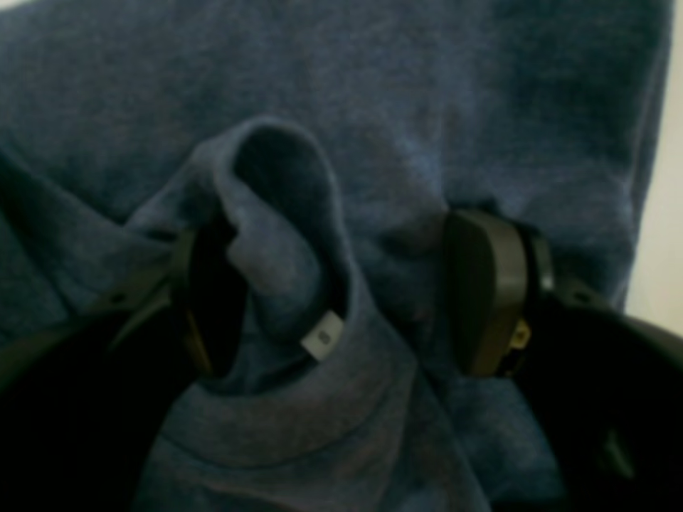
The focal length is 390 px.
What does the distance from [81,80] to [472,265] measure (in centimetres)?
11.7

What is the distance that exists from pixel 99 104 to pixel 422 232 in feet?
0.319

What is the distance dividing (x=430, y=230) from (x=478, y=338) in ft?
0.110

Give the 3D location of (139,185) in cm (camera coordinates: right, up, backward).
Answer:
(-5.8, 2.0, -11.5)

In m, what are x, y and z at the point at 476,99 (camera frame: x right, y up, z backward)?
(0.035, 0.041, -0.100)

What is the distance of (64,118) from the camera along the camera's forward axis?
0.370 ft

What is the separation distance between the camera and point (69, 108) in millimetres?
112

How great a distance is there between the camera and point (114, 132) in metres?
0.113

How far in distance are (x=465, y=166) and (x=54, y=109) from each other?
0.381ft

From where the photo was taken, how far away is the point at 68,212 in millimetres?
111

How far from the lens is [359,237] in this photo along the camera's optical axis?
0.345 feet

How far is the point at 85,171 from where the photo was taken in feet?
0.377

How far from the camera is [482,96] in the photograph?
9.9cm

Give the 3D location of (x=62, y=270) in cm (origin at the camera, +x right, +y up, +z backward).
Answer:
(-8.0, -0.4, -11.5)

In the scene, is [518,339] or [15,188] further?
[15,188]

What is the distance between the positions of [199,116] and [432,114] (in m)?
0.064

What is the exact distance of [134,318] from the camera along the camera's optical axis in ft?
0.237

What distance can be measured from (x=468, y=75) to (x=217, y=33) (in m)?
0.068

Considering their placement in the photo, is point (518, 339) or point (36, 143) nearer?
point (518, 339)

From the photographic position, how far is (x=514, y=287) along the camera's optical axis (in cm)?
7.2
